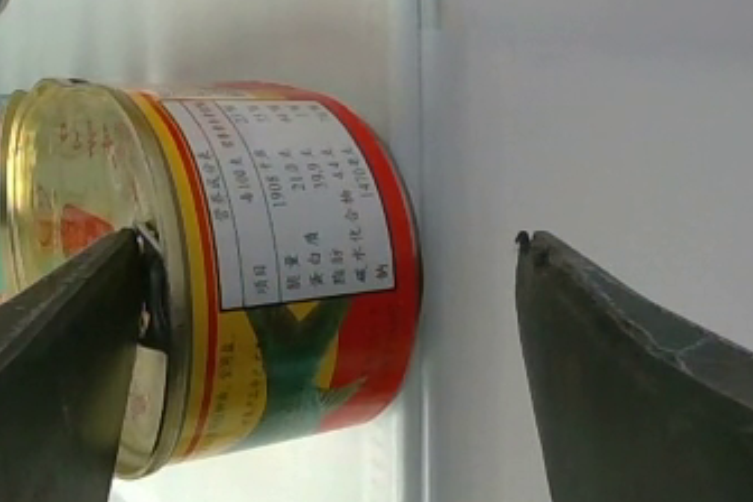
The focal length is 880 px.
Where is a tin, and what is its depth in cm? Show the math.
Pixel: (265, 193)
Endpoints: (210, 88), (210, 453)
Span in the image = 453 - 88 = 365 px
True span ≈ 6.2 cm
Depth = focal length × true span / span in the image = 880 × 6.2 / 365 = 14.9 cm
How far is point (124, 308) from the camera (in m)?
0.134
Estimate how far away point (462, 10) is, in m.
0.155
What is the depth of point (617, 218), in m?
0.183
